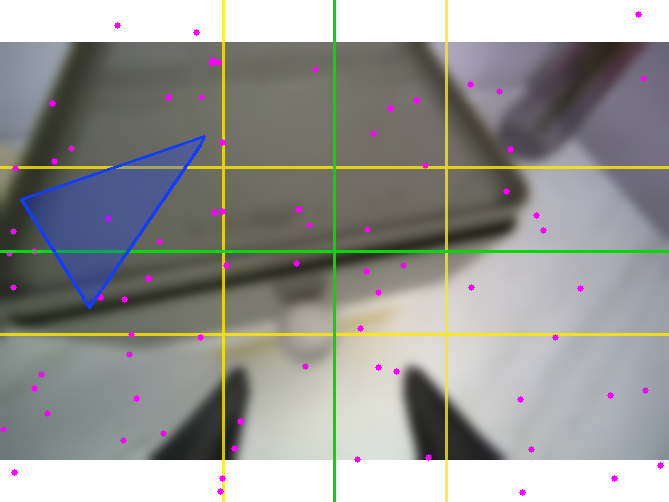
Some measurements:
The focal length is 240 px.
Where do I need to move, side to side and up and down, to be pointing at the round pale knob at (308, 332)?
9 mm left and 13 mm up to line up with the round pale knob at (308, 332).

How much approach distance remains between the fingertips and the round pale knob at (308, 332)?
12 mm ahead.

